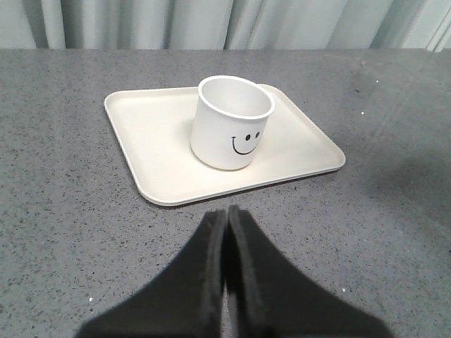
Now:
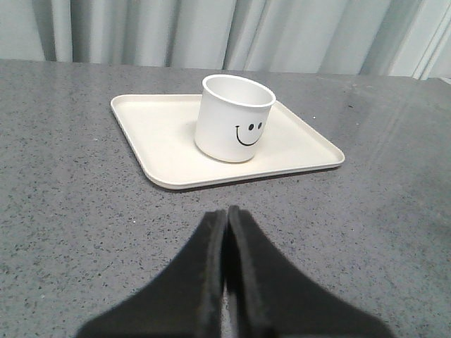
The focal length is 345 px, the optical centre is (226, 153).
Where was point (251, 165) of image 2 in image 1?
[248, 171]
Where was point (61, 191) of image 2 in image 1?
[54, 212]
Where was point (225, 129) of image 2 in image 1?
[221, 139]
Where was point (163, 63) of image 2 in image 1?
[161, 45]
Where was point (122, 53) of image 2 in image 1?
[117, 35]
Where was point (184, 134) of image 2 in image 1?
[180, 136]
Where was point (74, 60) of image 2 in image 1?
[67, 46]
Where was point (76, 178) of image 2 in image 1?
[68, 196]
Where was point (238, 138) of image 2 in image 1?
[234, 148]
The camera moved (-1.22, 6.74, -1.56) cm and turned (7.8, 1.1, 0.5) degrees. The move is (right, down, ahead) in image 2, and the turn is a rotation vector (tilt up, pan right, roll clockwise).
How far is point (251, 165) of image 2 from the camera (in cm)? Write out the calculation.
Match in image 1: (248, 171)
Lens distortion: small
Corrected for the turn = (248, 171) rotated by (-7.8, -1.1, -0.5) degrees = (242, 219)
Parallax in y = 219 - 165 = 54 px
Pixels from centre = 219 - 153 = 66 px
Depth = (focal length × move down - pixels from centre × move ahead) / parallax = (345 × 6.74 - 66 × (-1.56)) / 54 = (2325.3 - (-102.96)) / 54 = 2428.26 / 54 = 45.0 cm
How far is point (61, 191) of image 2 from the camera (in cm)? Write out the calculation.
Match in image 1: (54, 212)
Lens distortion: small
Corrected for the turn = (54, 212) rotated by (-7.8, -1.1, -0.5) degrees = (40, 264)
Parallax in y = 264 - 191 = 73 px
Pixels from centre = 264 - 153 = 111 px
Depth = (focal length × move down - pixels from centre × move ahead) / parallax = (345 × 6.74 - 111 × (-1.56)) / 73 = (2325.3 - (-173.16)) / 73 = 2498.46 / 73 = 34.2 cm
